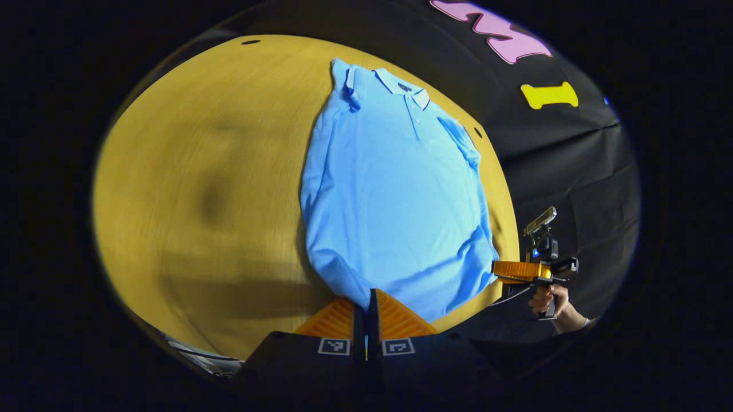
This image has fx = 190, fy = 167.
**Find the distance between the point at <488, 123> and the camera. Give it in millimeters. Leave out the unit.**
610

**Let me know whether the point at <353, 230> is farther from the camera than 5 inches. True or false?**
true

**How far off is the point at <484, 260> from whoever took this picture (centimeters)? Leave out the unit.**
24.5

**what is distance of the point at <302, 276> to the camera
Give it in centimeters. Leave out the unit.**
12.5

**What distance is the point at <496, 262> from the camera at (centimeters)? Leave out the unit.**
26.0

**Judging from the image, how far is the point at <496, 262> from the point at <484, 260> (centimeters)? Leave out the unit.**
4.9

